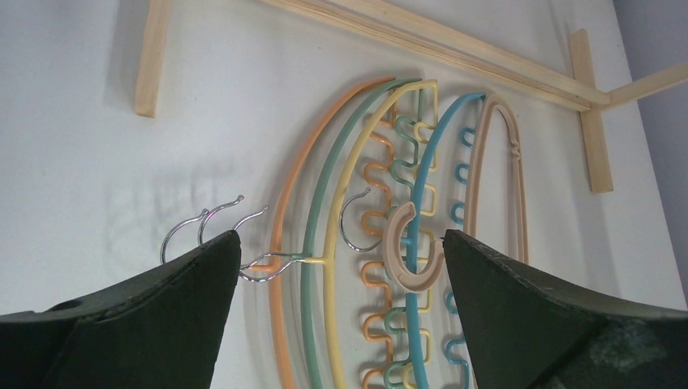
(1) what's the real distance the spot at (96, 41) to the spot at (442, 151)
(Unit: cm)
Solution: About 33.4 centimetres, straight-line.
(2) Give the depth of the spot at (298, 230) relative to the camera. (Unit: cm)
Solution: It's 30.1 centimetres away.
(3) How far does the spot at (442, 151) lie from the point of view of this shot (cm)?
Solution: The spot at (442, 151) sits about 39.7 centimetres away.
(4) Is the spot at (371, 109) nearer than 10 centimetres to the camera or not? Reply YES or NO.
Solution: NO
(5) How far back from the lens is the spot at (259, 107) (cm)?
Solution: 30.5 centimetres.
